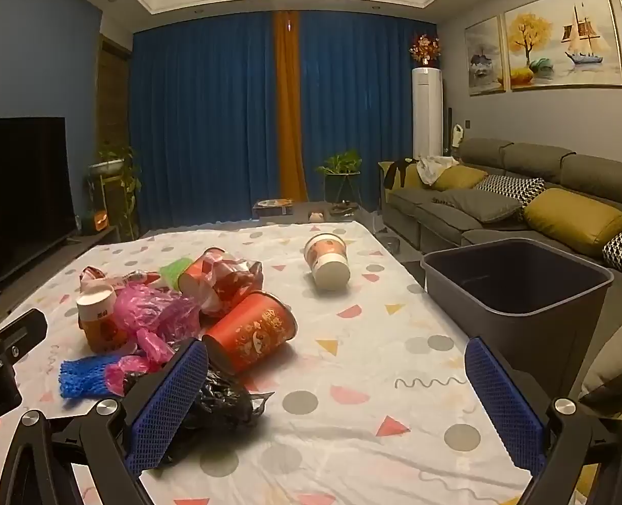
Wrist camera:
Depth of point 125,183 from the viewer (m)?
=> 2.146 m.
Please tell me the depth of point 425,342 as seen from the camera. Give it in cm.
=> 32.9 cm.
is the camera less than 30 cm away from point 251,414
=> Yes.
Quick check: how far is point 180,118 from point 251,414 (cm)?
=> 343.7 cm.
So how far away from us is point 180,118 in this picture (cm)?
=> 296.8 cm.
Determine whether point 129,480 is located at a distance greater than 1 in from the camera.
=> Yes.
